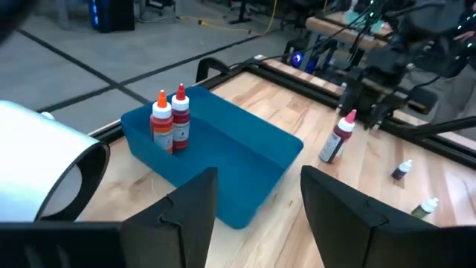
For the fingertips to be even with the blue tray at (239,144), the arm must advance 35.1 cm.
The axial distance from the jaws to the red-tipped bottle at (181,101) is 28.2 cm.
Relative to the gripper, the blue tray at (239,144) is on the left.
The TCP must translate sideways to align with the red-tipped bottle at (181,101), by 10.5 cm to the left.
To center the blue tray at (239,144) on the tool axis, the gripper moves 1.3 cm to the left and 12.5 cm down.
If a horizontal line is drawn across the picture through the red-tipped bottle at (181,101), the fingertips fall below it.
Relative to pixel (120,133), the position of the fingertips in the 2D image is lower.
